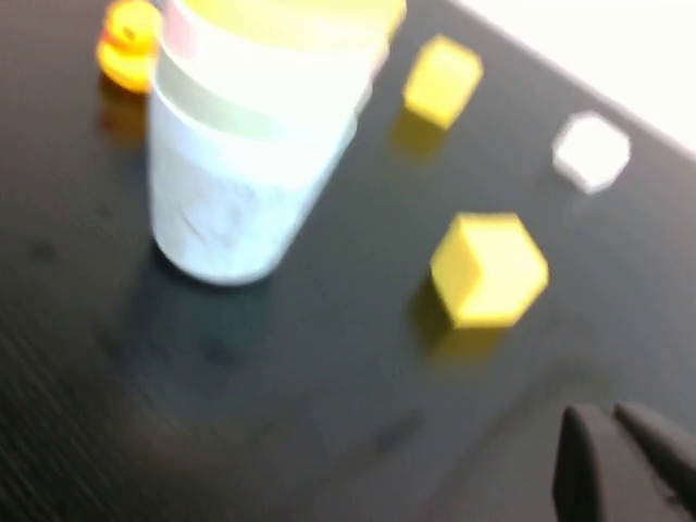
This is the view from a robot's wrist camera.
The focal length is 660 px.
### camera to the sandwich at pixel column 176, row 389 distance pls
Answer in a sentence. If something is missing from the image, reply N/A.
N/A

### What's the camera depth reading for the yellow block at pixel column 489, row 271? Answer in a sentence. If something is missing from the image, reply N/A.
The estimated depth of the yellow block at pixel column 489, row 271 from the camera is 264 millimeters.

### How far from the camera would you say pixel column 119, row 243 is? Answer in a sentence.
The range from the camera to pixel column 119, row 243 is 257 millimeters.

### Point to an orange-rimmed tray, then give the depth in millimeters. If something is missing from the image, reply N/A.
N/A

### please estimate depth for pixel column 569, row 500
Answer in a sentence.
In camera coordinates, pixel column 569, row 500 has a depth of 107 millimeters.

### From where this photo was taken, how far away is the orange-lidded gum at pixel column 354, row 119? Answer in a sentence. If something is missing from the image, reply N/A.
N/A

